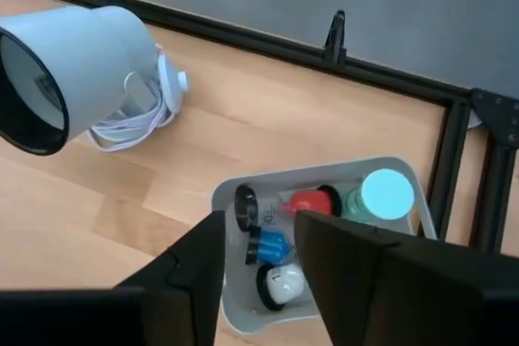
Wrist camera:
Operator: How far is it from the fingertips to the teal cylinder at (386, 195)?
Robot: about 19.4 cm
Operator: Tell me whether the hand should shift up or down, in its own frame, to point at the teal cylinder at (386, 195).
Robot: down
